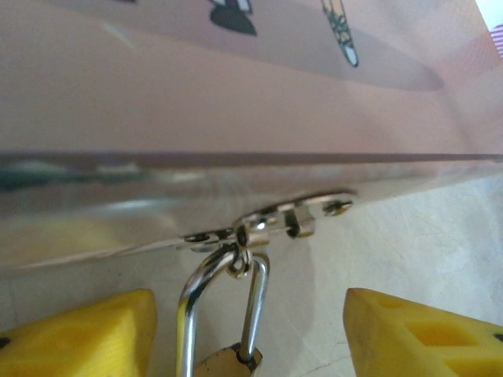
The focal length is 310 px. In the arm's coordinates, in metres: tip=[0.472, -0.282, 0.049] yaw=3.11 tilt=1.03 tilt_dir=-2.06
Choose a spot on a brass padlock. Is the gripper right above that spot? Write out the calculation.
Brass padlock: pixel (228, 363)
Spot straight below the gripper: (207, 309)
Error right in the image ≈ -0.004 m
Error up in the image ≈ -0.015 m
Image right, in the arm's axes = (cos(yaw), sin(yaw)) = (cos(3.11), sin(3.11)) = (-1.000, 0.032)
Image up, in the arm's axes = (-sin(yaw), cos(yaw)) = (-0.032, -1.000)
Move = error right × image right + error up × image up = -0.004 × (-1.000, 0.032) + (-0.015) × (-0.032, -1.000) = (0.004, 0.015) m
Target = tip + move = (0.472, -0.282) + (0.004, 0.015) = (0.476, -0.267) m
Distance to move = √(0.004² + 0.015²) = 0.016 m
Lined up (within 0.02 m)? 0.016 < 0.02, so yes
